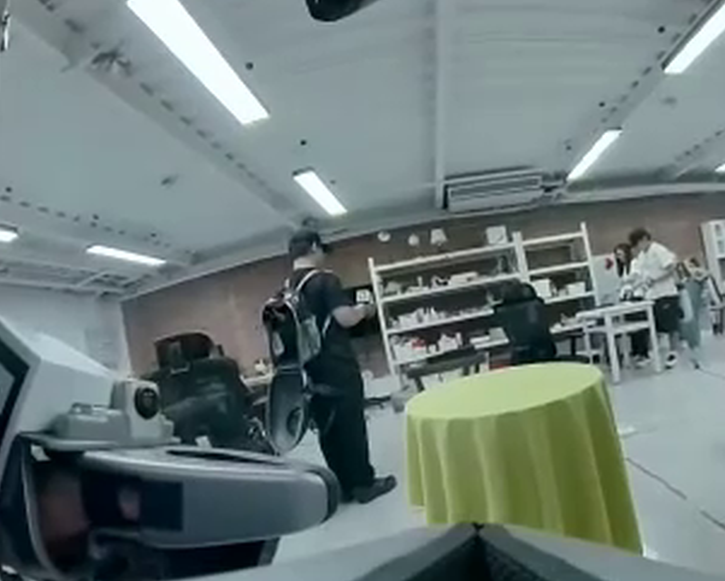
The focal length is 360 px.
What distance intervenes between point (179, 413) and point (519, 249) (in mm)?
4272

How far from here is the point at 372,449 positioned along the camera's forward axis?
310.9cm

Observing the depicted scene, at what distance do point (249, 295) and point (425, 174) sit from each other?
3.107 m

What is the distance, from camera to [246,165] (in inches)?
150.87

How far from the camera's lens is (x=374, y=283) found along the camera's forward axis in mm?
5007

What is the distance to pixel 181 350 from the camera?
1.823m

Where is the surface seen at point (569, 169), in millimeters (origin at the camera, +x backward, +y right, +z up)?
(-4226, 2612, 1700)

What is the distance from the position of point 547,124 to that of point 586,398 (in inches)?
146.96

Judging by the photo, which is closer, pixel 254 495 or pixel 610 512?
pixel 254 495

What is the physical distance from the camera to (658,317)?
3.042 metres

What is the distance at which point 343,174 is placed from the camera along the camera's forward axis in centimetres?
434.7

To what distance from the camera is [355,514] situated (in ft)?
6.148

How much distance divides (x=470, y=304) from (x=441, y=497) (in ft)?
13.760

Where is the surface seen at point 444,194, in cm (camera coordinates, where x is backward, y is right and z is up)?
(-480.1, 104.5, 131.2)

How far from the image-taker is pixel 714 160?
3.440 meters

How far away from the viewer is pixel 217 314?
18.847 ft

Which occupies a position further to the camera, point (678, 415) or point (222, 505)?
point (678, 415)

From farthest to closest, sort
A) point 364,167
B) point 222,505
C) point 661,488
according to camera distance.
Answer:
point 364,167 > point 661,488 > point 222,505

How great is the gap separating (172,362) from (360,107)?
251.4 centimetres

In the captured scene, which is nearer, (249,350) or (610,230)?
(610,230)

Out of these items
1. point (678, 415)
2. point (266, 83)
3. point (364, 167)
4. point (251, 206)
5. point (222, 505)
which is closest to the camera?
point (222, 505)

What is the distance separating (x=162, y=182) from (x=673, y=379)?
546.0 centimetres

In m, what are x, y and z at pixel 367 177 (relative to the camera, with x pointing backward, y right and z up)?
(-4.492, 0.025, 1.370)
